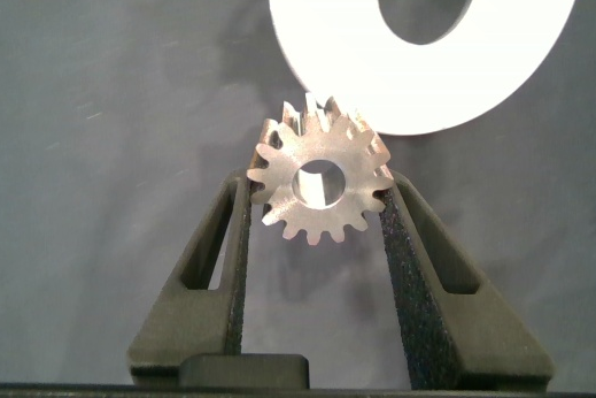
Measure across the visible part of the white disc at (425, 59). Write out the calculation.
Actual size ≈ 12.6 cm
Edge pixels: (286, 59), (542, 59)
Size in pixels = 542 - 286 = 256 px
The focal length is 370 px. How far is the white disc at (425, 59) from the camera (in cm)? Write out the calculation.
Distance = focal length * actual size / size in pixels = 370 * 12.6 / 256 = 18.2 cm
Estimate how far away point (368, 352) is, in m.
0.266
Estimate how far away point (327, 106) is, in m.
0.114
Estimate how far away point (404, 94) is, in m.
0.189
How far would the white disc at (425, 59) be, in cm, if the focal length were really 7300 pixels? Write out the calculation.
Distance = focal length * actual size / size in pixels = 7300 * 12.6 / 256 = 359.3 cm
